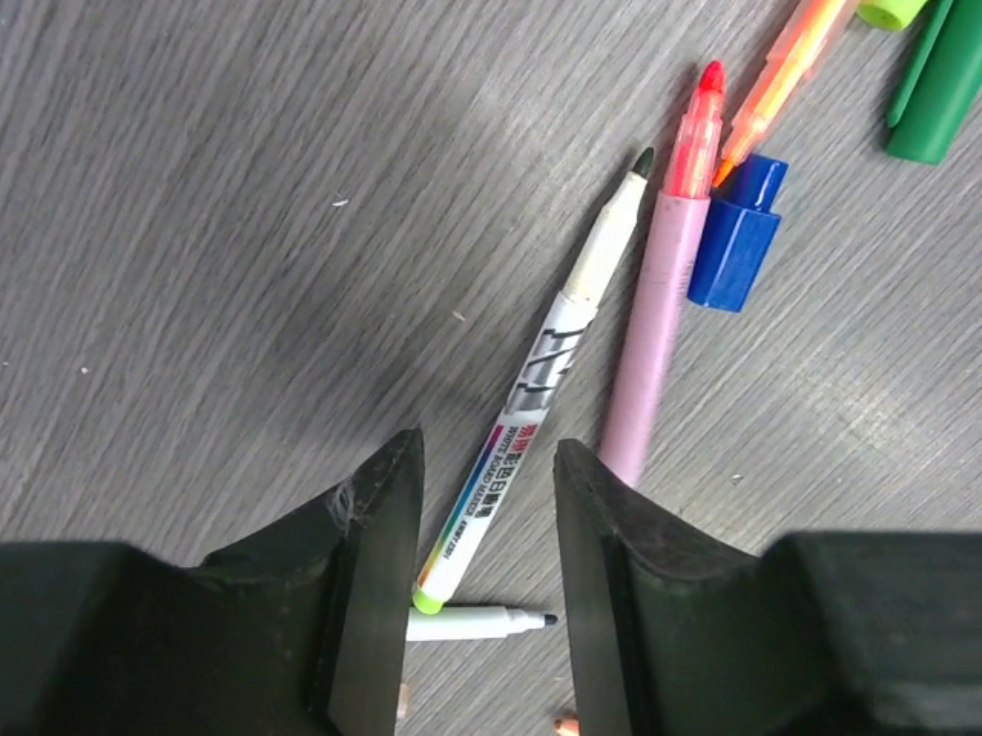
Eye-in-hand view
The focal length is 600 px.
If this photo were flipped horizontally, left to right, would the lime-green cap near 424,604 be on the right or left side of the little blue cap near 741,223? -> right
Scanning the image left to right, which of the little blue cap near 741,223 or the lime-green cap near 424,604 would the arm reach last? -> the little blue cap
